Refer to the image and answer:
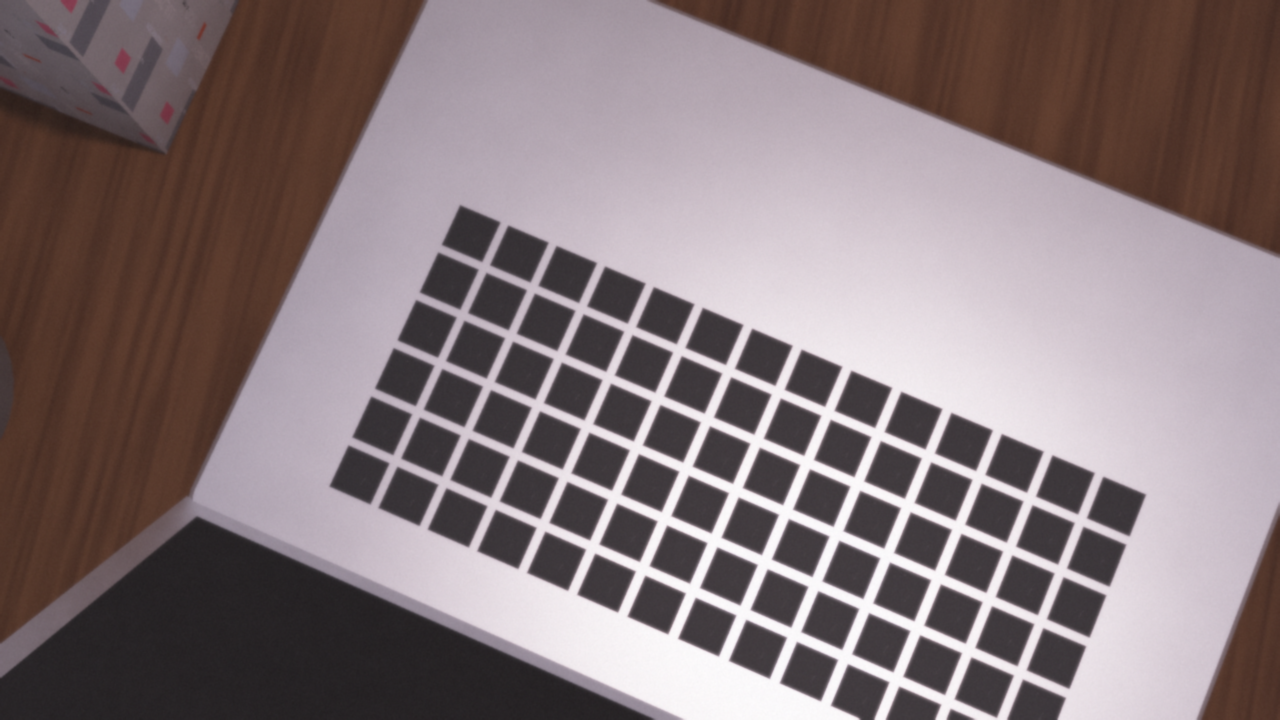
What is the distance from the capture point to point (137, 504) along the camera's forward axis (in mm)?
701

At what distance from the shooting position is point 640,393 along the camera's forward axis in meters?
0.692

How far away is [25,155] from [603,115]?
8.47 inches

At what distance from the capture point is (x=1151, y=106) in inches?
28.34

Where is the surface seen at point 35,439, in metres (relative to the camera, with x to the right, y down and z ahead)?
(-0.218, 0.029, 0.706)

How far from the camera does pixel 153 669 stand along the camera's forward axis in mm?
585

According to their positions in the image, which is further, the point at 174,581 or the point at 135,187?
the point at 135,187

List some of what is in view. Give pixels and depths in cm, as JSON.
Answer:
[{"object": "laptop", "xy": [701, 418], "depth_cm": 69.0}]

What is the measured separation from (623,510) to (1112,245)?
0.650 feet

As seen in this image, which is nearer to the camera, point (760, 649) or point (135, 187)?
point (760, 649)

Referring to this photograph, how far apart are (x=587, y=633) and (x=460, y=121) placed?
190 mm

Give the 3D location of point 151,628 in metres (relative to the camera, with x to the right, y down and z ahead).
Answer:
(-0.151, 0.083, 0.605)

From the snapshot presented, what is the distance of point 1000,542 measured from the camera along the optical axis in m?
0.680

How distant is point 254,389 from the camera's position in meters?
0.695

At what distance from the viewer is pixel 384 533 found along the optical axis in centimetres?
68.5

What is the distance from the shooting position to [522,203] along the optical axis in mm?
706

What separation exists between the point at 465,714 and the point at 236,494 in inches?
4.98
